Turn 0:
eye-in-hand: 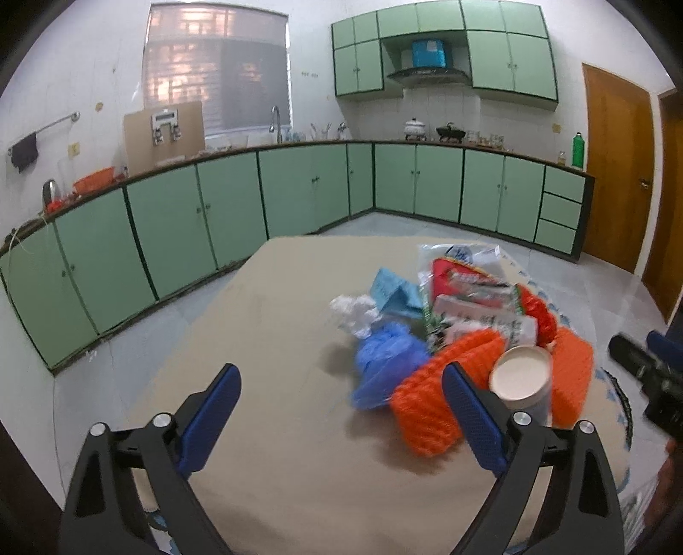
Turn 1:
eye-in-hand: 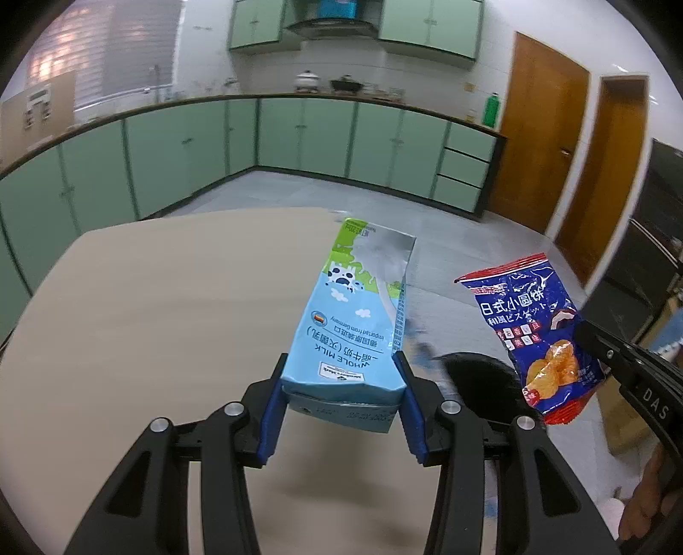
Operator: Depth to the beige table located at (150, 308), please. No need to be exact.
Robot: 23 centimeters
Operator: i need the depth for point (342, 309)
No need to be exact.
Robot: 13 centimeters
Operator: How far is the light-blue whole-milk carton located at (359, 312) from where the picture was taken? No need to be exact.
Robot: 13 centimeters
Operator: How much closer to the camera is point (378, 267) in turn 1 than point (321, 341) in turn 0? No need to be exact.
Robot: 15 centimeters
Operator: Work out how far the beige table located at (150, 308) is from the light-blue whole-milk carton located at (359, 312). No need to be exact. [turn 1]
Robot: 24 centimeters
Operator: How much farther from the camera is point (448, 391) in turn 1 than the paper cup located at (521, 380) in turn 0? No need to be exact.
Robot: 4 centimeters
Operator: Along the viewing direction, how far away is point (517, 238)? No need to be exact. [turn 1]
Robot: 184 centimeters
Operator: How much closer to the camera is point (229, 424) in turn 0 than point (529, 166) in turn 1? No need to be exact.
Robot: 160 centimeters
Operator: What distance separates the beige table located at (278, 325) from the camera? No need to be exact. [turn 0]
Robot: 33 centimeters
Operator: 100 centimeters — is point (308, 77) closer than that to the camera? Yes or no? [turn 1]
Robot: no
